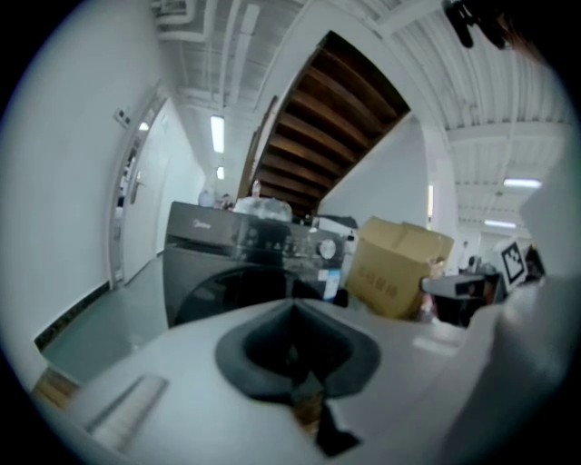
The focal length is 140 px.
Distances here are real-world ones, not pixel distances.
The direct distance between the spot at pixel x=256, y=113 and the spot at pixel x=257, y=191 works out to 127cm.
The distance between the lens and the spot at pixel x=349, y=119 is 125cm.
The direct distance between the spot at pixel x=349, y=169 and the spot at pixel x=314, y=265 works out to 185cm.
